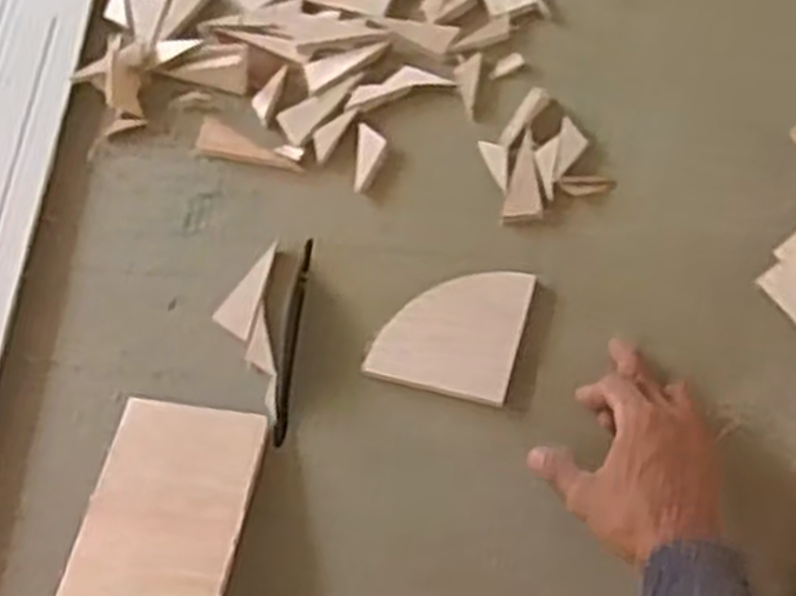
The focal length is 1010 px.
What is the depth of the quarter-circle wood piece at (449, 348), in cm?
70.8
